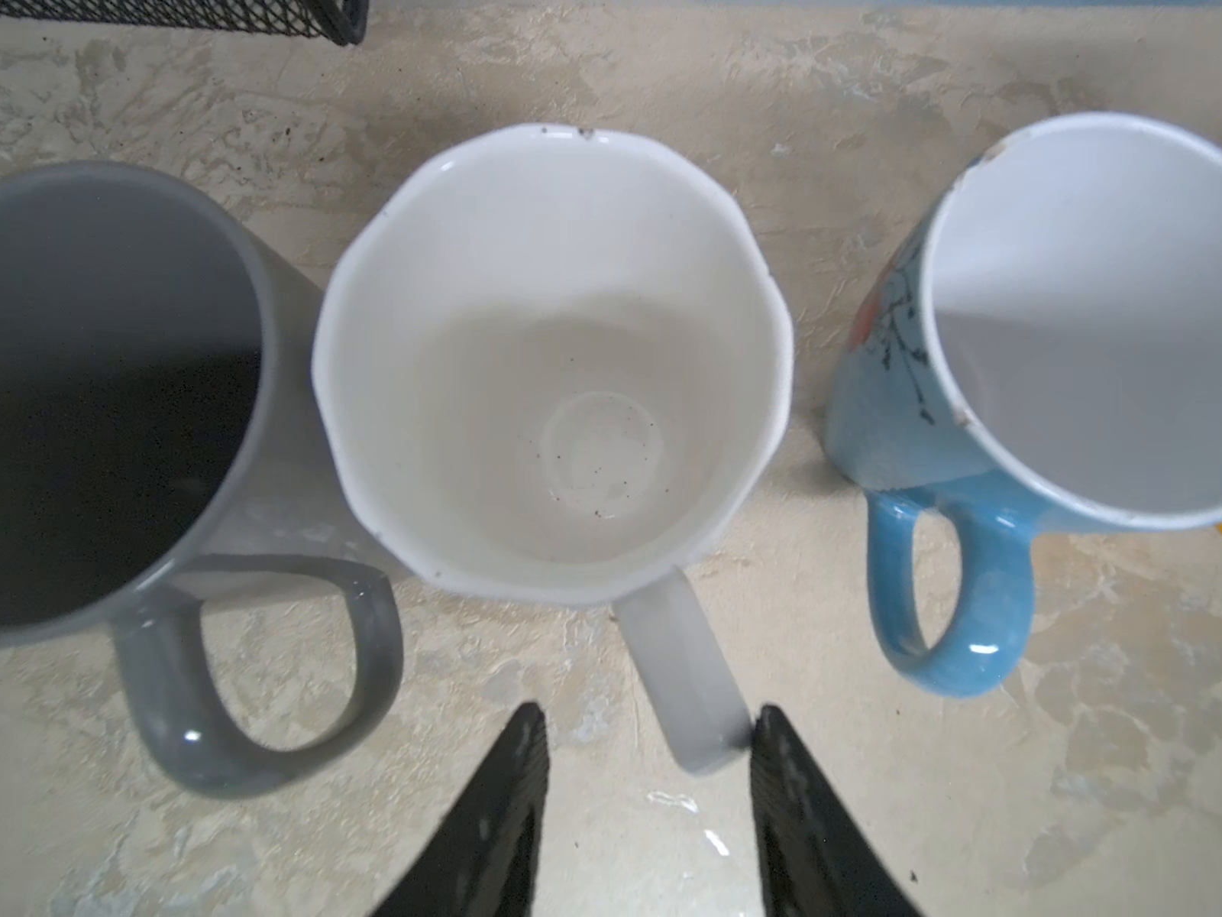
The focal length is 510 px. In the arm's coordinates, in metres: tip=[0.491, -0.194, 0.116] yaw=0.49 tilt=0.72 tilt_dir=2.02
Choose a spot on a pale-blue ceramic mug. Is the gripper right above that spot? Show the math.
Pale-blue ceramic mug: at (1097, 332)
Going straight down, the gripper lands at: (657, 735)
Error right in the picture ≈ 0.110 m
Error up in the picture ≈ 0.082 m
Picture right, in the arm's axes = (cos(yaw), sin(yaw)) = (cos(0.49), sin(0.49)) = (0.882, 0.471)
Picture up, in the arm's axes = (-sin(yaw), cos(yaw)) = (-0.471, 0.882)
Move = error right * picture right + error up * picture up = 0.110 * (0.882, 0.471) + 0.082 * (-0.471, 0.882) = (0.058, 0.124) m
Goal = tip + move = (0.491, -0.194) + (0.058, 0.124) = (0.549, -0.070) m
Length of the move = sqrt(0.058^2 + 0.124^2) = 0.137 m
Lined up (within 0.02 m)? 0.137 >= 0.02, so no
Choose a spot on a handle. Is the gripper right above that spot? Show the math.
Handle: at (195, 740)
Going straight down, the gripper lands at: (657, 735)
Error right in the picture ≈ -0.082 m
Error up in the picture ≈ 0.001 m
Picture right, in the arm's axes = (cos(yaw), sin(yaw)) = (cos(0.49), sin(0.49)) = (0.882, 0.471)
Picture up, in the arm's axes = (-sin(yaw), cos(yaw)) = (-0.471, 0.882)
Move = error right * picture right + error up * picture up = -0.082 * (0.882, 0.471) + 0.001 * (-0.471, 0.882) = (-0.073, -0.038) m
Goal = tip + move = (0.491, -0.194) + (-0.073, -0.038) = (0.418, -0.232) m
Length of the move = sqrt((-0.073)^2 + (-0.038)^2) = 0.082 m
Lined up (within 0.02 m)? 0.082 >= 0.02, so no
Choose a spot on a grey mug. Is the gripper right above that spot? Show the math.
Grey mug: at (83, 387)
Going straight down, the gripper lands at: (657, 735)
Error right in the picture ≈ -0.139 m
Error up in the picture ≈ 0.071 m
Picture right, in the arm's axes = (cos(yaw), sin(yaw)) = (cos(0.49), sin(0.49)) = (0.882, 0.471)
Picture up, in the arm's axes = (-sin(yaw), cos(yaw)) = (-0.471, 0.882)
Move = error right * picture right + error up * picture up = -0.139 * (0.882, 0.471) + 0.071 * (-0.471, 0.882) = (-0.156, -0.003) m
Goal = tip + move = (0.491, -0.194) + (-0.156, -0.003) = (0.335, -0.197) m
Length of the move = sqrt((-0.156)^2 + (-0.003)^2) = 0.156 m
Lined up (within 0.02 m)? 0.156 >= 0.02, so no
